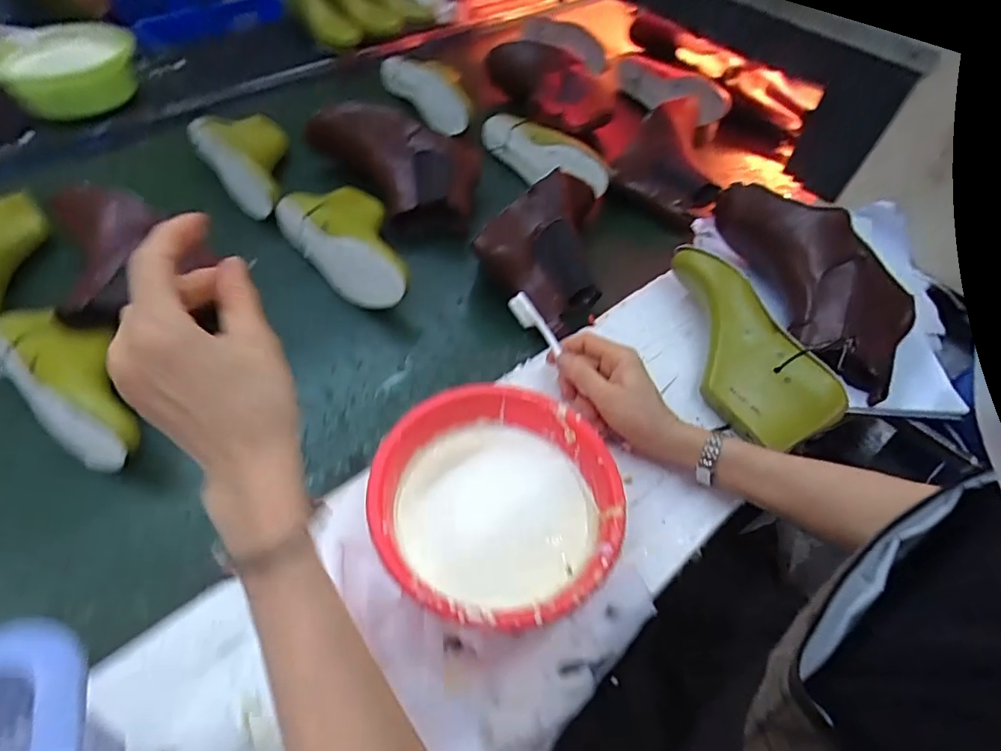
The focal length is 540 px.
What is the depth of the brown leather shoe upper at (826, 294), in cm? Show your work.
Edge pixels: (731, 184), (888, 394)
Actual span ≈ 30.1 cm
Span in the image = √((888 - 731)² + (394 - 184)²) = 262 px
Distance from the camera = focal length × actual span / span in the image = 540 × 30.1 / 262 = 62.0 cm
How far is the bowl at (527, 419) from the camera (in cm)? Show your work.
Edge pixels: (365, 506), (626, 506)
Actual span ≈ 21.0 cm
Span in the image = 626 - 365 = 261 px
Distance from the camera = focal length × actual span / span in the image = 540 × 21.0 / 261 = 43.4 cm
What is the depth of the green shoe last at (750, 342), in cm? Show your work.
Edge pixels: (676, 248), (838, 422)
Actual span ≈ 25.6 cm
Span in the image = √((838 - 676)² + (422 - 248)²) = 238 px
Distance from the camera = focal length × actual span / span in the image = 540 × 25.6 / 238 = 58.1 cm
